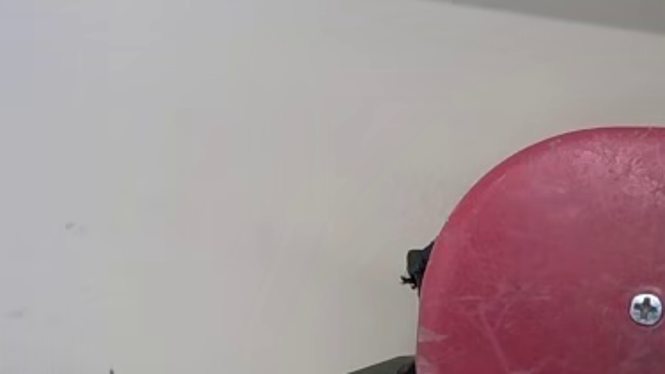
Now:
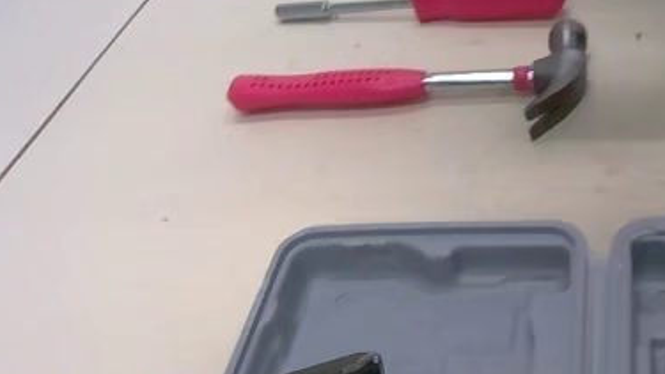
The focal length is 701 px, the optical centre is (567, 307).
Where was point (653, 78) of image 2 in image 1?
out of view
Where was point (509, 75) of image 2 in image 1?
out of view
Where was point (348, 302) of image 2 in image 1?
out of view
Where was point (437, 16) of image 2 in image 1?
out of view
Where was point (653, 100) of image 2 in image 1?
out of view
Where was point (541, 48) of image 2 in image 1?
out of view
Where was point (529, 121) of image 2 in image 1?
out of view
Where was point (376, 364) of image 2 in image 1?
on the gripper
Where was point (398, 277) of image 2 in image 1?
out of view
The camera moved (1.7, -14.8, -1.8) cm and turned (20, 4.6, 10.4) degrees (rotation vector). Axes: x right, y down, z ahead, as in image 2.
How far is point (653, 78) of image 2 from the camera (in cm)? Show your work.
In image 1: out of view, so can't triangulate
Depth ≈ 34.2 cm
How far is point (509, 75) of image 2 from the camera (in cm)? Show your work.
In image 1: out of view, so can't triangulate
Depth ≈ 34.0 cm
